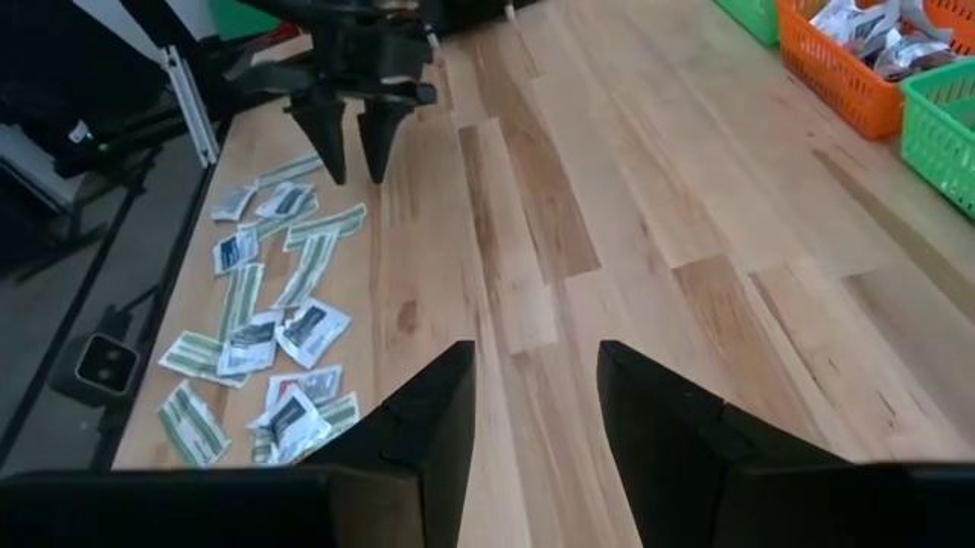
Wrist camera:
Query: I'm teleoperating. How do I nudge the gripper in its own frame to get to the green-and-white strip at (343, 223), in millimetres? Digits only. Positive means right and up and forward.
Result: (-159, -66, 366)
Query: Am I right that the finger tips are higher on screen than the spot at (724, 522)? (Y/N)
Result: Y.
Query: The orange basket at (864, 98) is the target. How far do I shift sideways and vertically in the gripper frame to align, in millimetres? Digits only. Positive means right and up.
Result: (247, 51)
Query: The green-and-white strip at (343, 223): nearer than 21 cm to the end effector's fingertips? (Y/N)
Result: N.
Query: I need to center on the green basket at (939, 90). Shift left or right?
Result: right
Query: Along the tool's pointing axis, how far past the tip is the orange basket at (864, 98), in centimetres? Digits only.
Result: 26.9
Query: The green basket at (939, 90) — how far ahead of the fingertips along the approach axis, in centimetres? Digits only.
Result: 23.9
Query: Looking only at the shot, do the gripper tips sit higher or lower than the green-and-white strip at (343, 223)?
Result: Lower.
